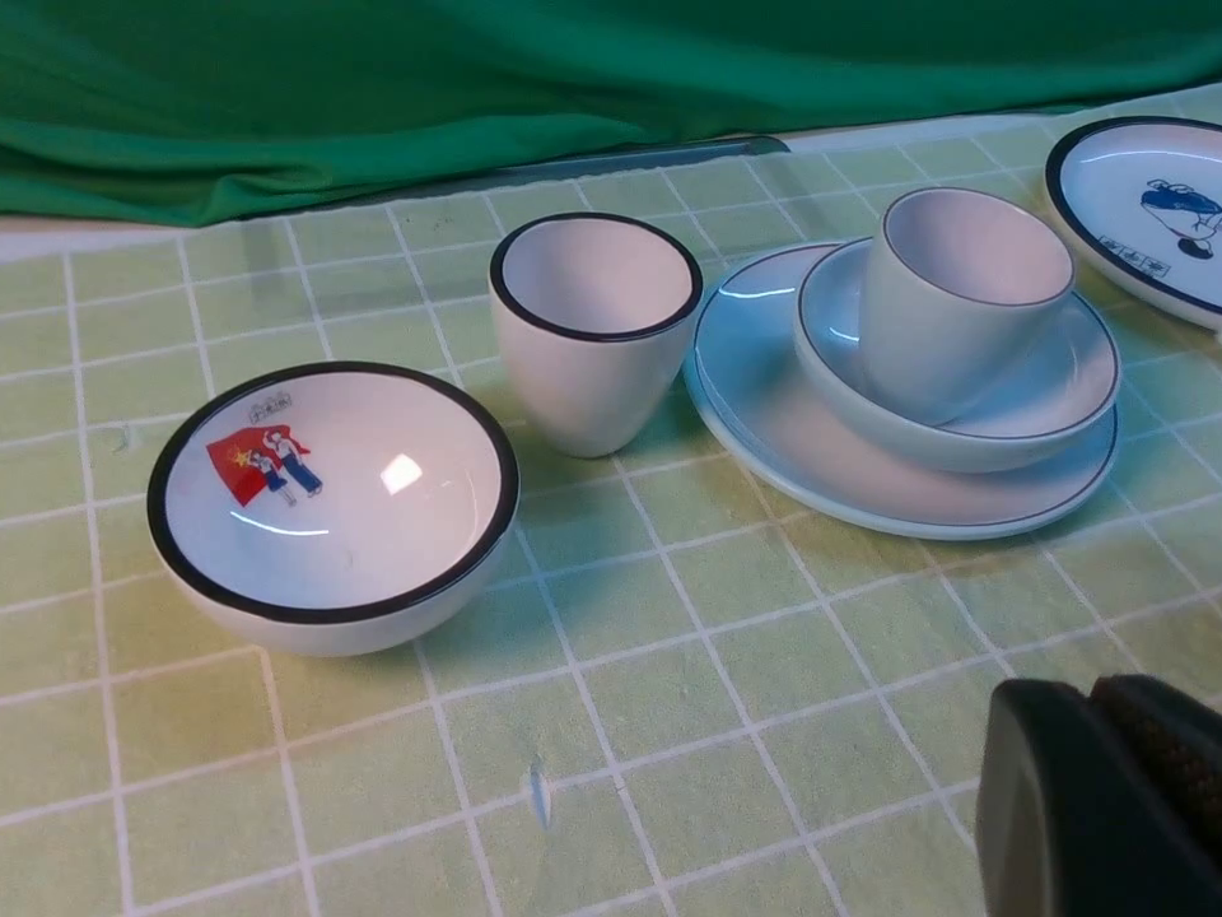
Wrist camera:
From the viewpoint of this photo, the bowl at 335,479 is 16 inches away.
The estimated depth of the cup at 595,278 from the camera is 17 inches.
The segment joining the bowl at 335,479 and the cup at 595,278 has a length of 5 inches.
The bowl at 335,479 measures 4 inches across.
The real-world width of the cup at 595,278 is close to 3 inches.
